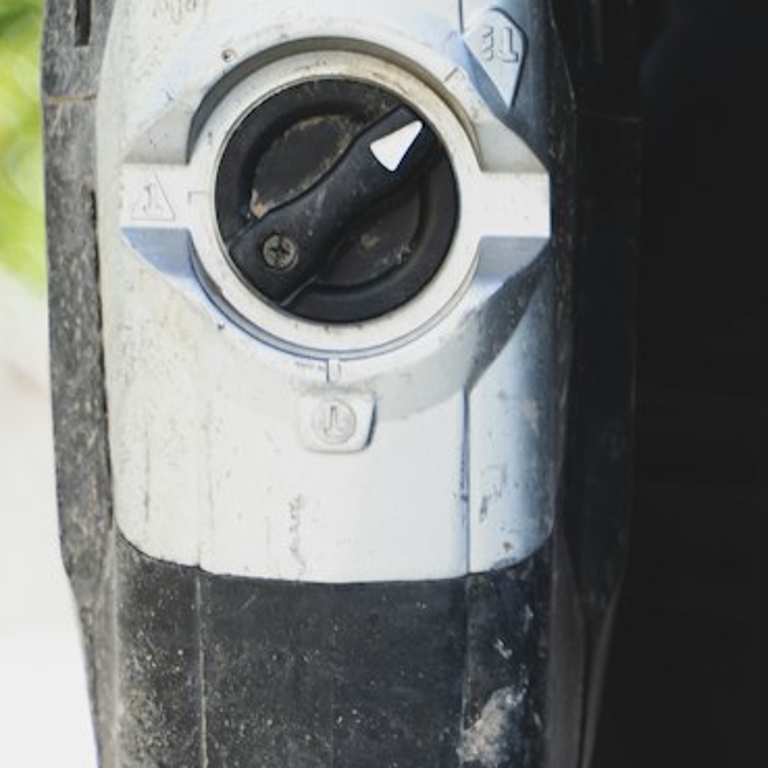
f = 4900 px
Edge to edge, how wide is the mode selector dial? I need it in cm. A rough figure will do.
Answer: 5
